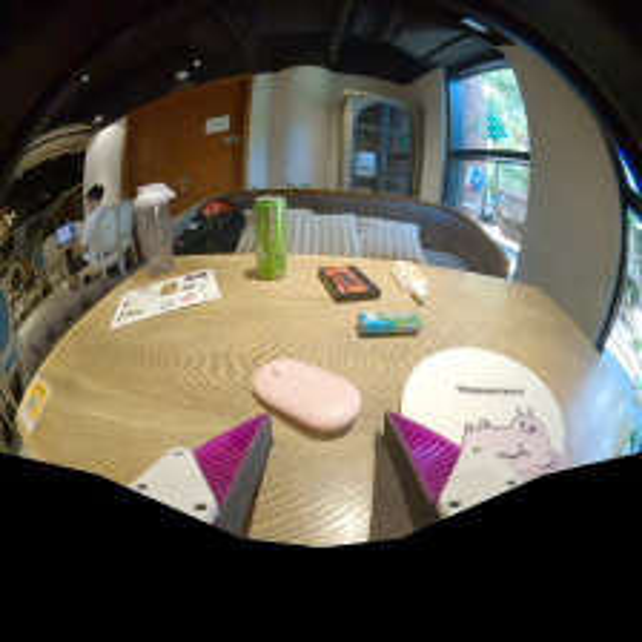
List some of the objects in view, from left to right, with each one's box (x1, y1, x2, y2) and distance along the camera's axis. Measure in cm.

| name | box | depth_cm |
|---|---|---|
| sticker sheet | [109, 269, 221, 330] | 42.7 |
| white chair | [118, 198, 140, 272] | 208.9 |
| clear plastic bottle | [132, 183, 175, 278] | 39.2 |
| black backpack | [175, 198, 246, 255] | 123.7 |
| striped cushion | [235, 209, 315, 252] | 120.9 |
| pink computer mouse | [252, 358, 361, 433] | 20.9 |
| green beverage can | [255, 195, 287, 281] | 39.5 |
| striped cushion | [318, 215, 364, 258] | 118.0 |
| black red cassette tape | [318, 267, 381, 304] | 42.5 |
| striped cushion | [355, 218, 427, 264] | 117.9 |
| green blue battery pack | [358, 312, 421, 335] | 31.2 |
| white round hippo coaster | [401, 347, 567, 479] | 22.7 |

